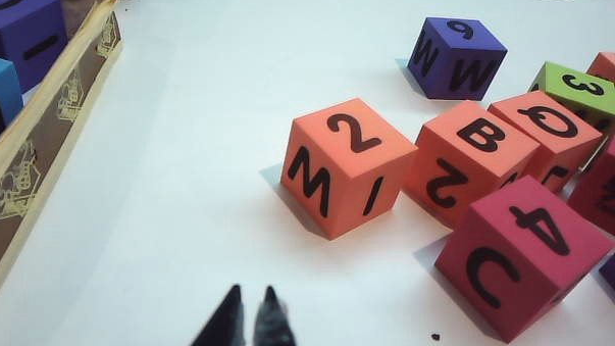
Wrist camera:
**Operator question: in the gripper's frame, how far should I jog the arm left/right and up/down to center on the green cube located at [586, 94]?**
The sideways and vertical offset from the gripper's axis to the green cube located at [586, 94] is 21.3 centimetres to the right and 6.6 centimetres down.

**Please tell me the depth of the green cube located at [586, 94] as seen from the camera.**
Relative to the camera, the green cube located at [586, 94] sits at a depth of 33.2 centimetres.

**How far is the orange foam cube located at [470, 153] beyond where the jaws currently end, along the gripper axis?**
Ignoring sideways offset, the orange foam cube located at [470, 153] is ahead of the fingertips along the gripper's pointing direction by 15.2 centimetres.

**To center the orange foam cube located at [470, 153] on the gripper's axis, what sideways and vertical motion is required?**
The in-plane displacement from the gripper axis to the orange foam cube located at [470, 153] amounts to 10.4 centimetres to the right and 6.2 centimetres down.

